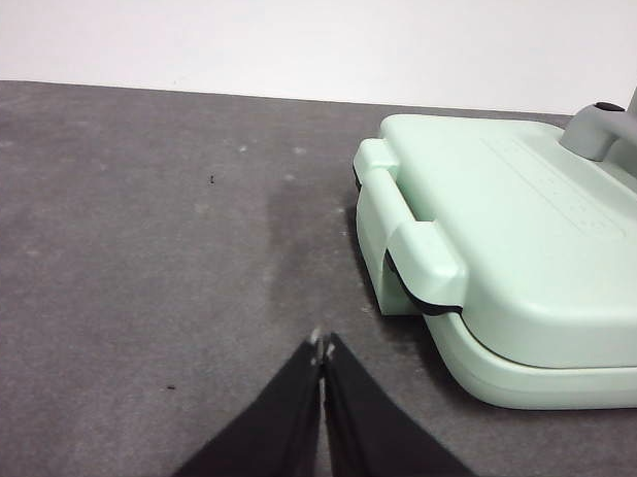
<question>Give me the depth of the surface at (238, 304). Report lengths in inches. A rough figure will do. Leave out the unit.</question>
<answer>12</answer>
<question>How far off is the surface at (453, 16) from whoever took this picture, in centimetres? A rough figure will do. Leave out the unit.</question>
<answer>66</answer>
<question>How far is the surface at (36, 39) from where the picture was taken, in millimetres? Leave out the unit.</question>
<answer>617</answer>
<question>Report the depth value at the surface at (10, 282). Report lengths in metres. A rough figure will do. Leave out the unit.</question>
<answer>0.31</answer>
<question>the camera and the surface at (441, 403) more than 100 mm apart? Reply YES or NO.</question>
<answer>YES.</answer>
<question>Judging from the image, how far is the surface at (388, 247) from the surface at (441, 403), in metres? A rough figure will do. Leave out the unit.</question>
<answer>0.09</answer>
